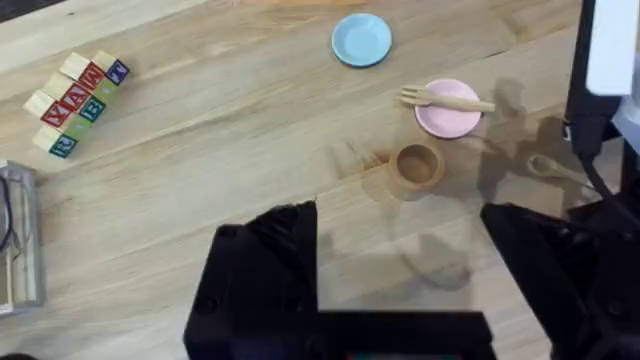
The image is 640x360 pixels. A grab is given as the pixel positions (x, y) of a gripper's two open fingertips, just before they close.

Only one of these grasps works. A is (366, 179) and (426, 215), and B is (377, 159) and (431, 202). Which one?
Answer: B

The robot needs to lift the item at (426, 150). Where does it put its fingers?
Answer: [[382, 155], [441, 191]]

